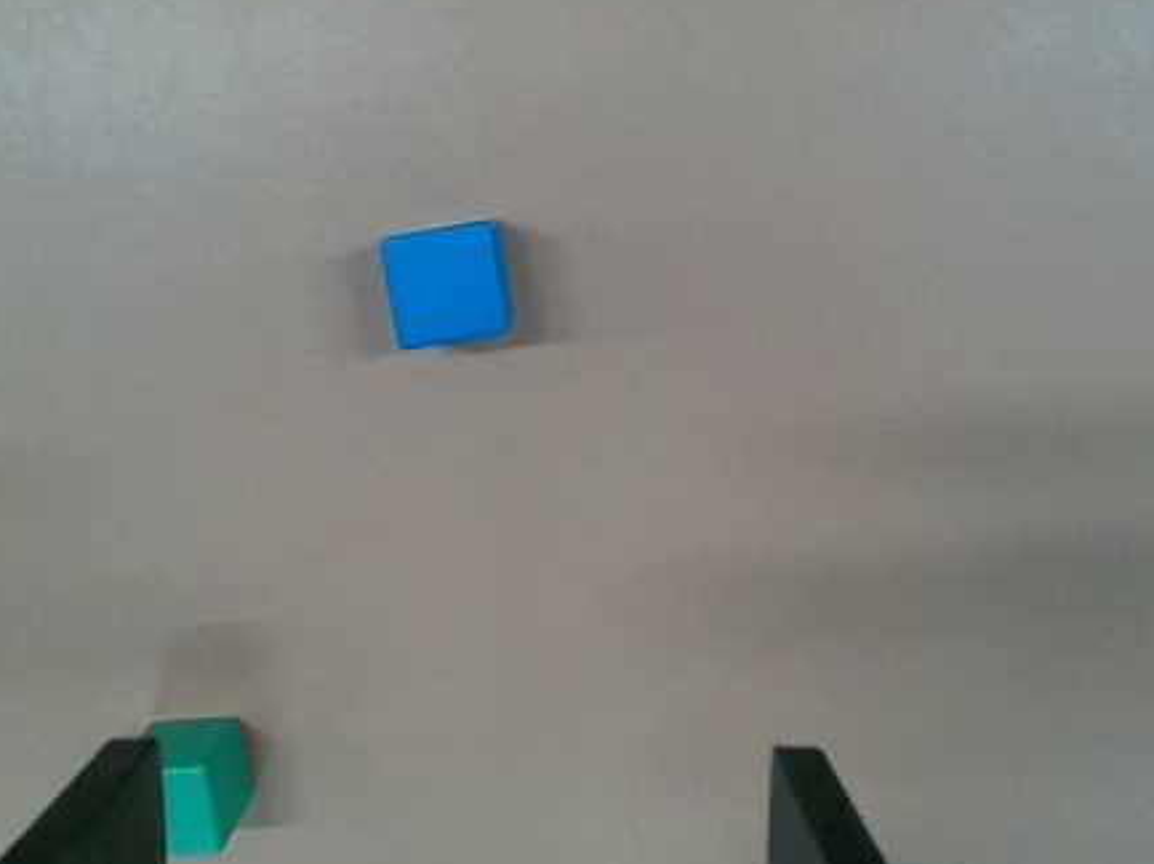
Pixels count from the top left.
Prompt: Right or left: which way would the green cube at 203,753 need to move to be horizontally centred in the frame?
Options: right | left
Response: right

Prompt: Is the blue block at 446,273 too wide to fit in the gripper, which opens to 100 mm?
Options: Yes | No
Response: No

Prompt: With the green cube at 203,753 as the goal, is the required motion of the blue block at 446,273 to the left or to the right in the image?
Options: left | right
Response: left

